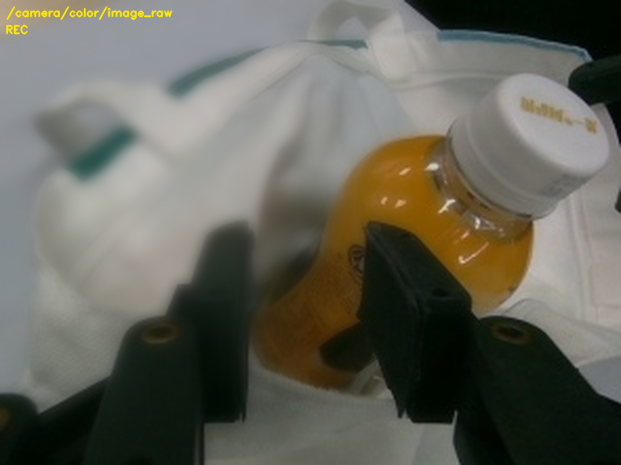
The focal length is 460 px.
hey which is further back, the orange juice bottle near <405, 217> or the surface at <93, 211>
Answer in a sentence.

Of the orange juice bottle near <405, 217> and the surface at <93, 211>, the one farther from the camera is the surface at <93, 211>.

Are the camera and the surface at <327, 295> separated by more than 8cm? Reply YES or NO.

YES

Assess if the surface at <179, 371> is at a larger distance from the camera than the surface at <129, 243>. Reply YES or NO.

NO

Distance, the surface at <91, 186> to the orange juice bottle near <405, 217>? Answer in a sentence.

The distance of the surface at <91, 186> from the orange juice bottle near <405, 217> is about 10.4cm.

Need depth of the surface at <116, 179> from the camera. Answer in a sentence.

The distance from the camera to the surface at <116, 179> comes out to 15.3cm.

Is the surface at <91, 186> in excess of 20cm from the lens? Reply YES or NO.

NO

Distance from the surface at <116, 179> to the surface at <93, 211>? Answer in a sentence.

The surface at <93, 211> and the surface at <116, 179> are 1.4cm apart.

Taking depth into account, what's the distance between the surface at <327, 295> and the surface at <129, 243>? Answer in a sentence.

From the surface at <327, 295> to the surface at <129, 243> it is 6.9cm.

